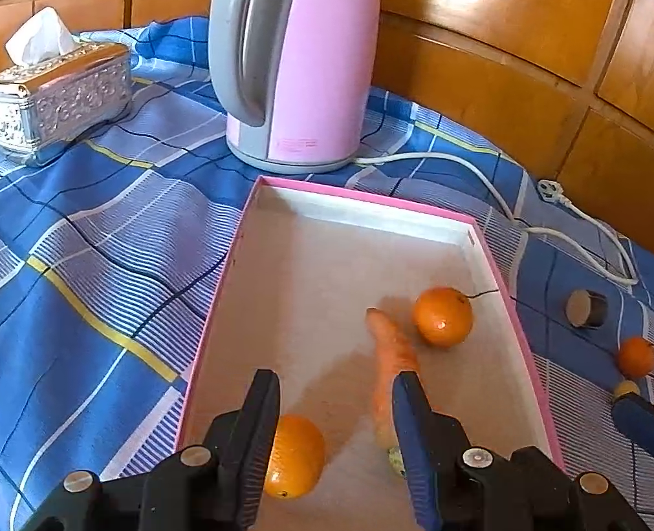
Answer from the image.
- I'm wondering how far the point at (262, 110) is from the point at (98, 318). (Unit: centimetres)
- Somewhere around 22 cm.
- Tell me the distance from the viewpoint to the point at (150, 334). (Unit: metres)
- Estimated at 0.20 m.
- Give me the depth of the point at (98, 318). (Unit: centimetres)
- 21 cm from the camera.
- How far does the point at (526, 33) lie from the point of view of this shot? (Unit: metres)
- It's about 0.39 m away.
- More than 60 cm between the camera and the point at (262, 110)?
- no
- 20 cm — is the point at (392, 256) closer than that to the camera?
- no
